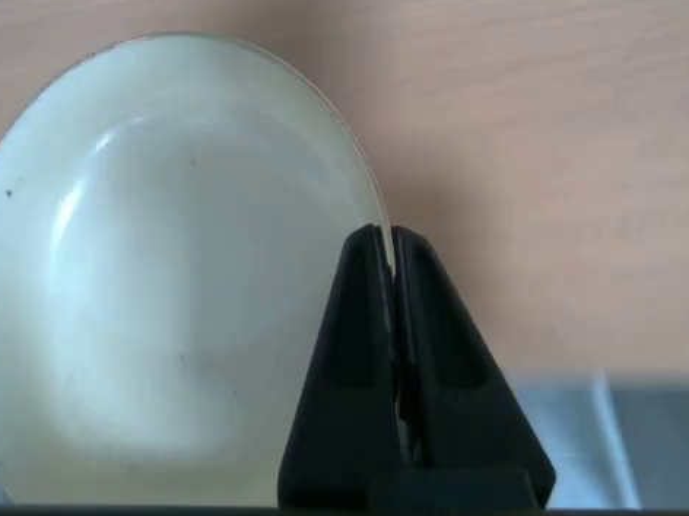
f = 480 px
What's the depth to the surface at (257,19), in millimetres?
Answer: It's 255 mm away.
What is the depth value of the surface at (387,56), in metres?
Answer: 0.227 m or so.
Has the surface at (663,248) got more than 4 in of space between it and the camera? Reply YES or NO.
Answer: YES
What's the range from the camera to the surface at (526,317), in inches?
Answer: It's roughly 7.1 in from the lens.
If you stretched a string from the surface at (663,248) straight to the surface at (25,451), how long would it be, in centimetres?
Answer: It comes to 23.4 cm.
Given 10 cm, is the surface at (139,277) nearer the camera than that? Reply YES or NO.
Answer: NO
